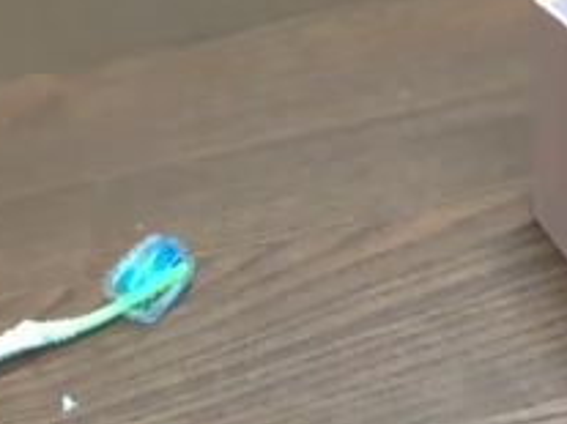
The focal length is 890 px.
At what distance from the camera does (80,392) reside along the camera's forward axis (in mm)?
347

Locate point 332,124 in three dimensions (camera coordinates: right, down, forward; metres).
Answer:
(0.026, -0.049, 0.492)

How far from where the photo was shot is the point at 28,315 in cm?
39.0

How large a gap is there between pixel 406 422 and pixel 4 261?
0.698ft

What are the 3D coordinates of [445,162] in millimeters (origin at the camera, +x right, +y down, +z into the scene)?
(77, -25, 445)

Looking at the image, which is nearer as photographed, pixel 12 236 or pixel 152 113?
pixel 12 236

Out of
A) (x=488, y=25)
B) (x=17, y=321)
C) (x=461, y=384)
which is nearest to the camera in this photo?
(x=461, y=384)

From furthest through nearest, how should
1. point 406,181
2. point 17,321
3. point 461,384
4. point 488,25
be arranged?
1. point 488,25
2. point 406,181
3. point 17,321
4. point 461,384

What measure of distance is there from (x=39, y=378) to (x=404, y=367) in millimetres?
143

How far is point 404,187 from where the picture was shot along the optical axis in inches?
17.08

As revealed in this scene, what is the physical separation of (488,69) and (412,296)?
0.199 meters

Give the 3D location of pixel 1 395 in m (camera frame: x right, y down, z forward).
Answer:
(-0.113, 0.073, 0.351)

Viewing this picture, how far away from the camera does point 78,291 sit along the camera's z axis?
0.399 m

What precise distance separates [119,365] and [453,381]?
0.421 ft

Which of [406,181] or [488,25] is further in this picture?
[488,25]

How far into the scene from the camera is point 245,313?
1.225 feet

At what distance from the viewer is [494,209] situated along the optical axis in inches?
16.16

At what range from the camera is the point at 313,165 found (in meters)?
0.460

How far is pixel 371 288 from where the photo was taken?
377 millimetres

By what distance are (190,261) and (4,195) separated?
0.437 ft

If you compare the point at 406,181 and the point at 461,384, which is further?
the point at 406,181

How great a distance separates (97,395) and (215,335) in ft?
0.173

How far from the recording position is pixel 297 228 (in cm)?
41.8
